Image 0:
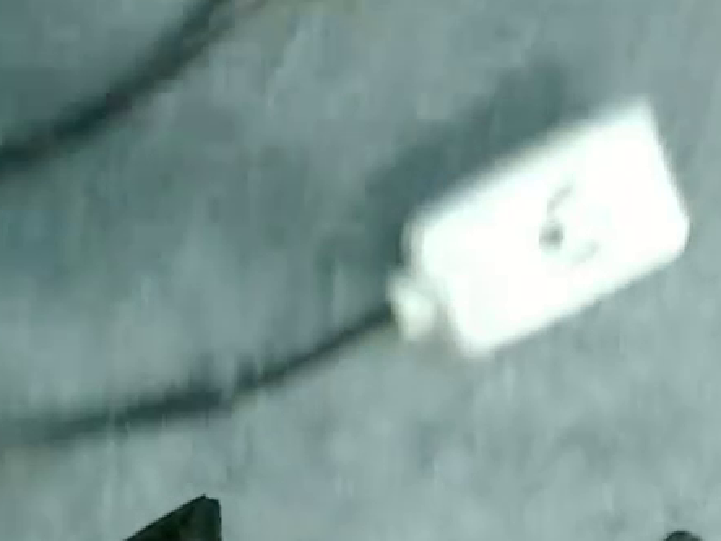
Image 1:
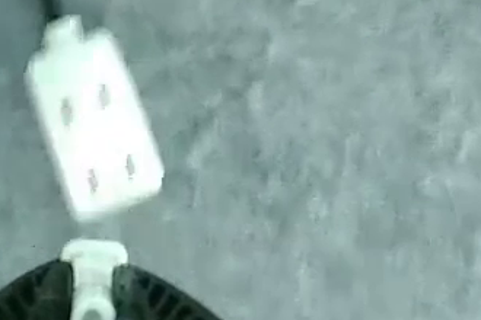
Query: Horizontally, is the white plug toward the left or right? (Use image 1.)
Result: Left.
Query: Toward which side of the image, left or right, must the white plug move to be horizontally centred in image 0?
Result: Left.
